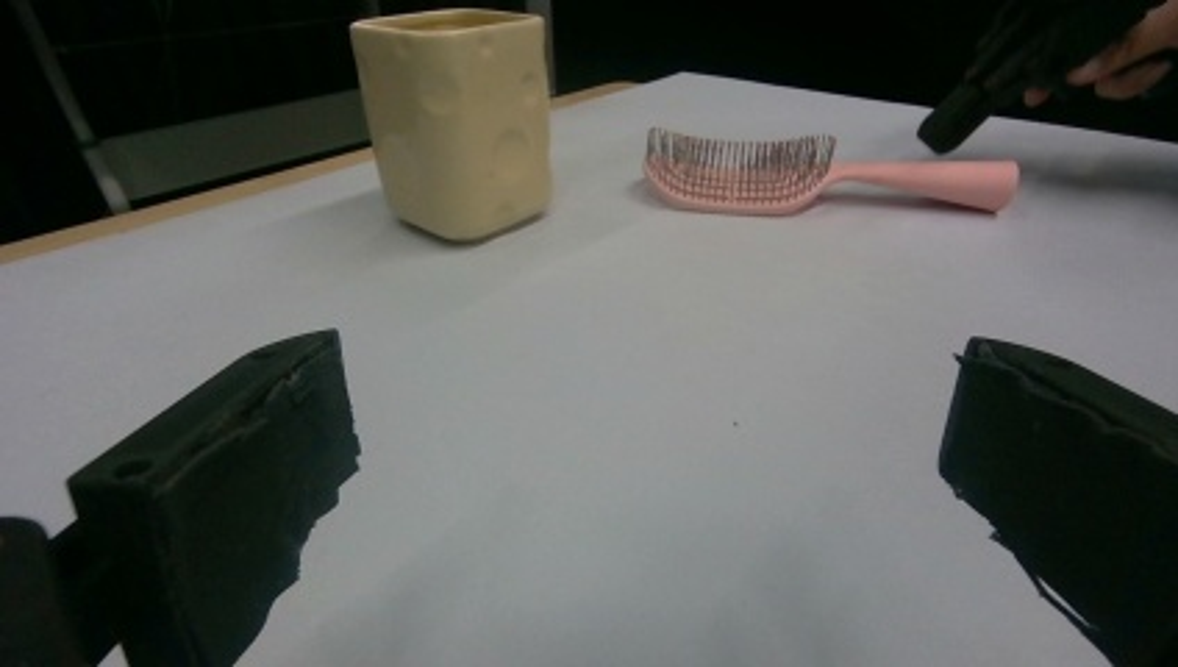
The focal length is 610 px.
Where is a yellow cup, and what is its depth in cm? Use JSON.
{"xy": [454, 118], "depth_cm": 30.4}
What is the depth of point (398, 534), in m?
0.183
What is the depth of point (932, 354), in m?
0.253
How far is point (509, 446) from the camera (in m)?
0.214
